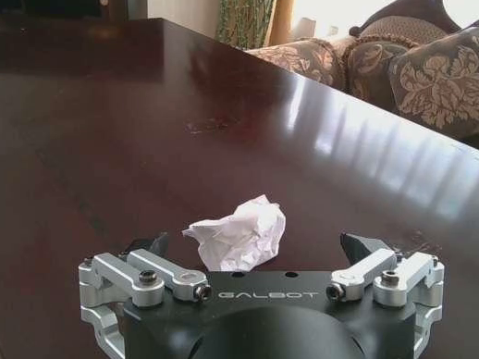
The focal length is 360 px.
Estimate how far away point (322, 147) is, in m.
0.366
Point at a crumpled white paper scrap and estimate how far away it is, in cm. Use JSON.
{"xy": [235, 232], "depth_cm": 22.4}
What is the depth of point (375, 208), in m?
0.292
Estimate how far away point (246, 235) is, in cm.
22.6
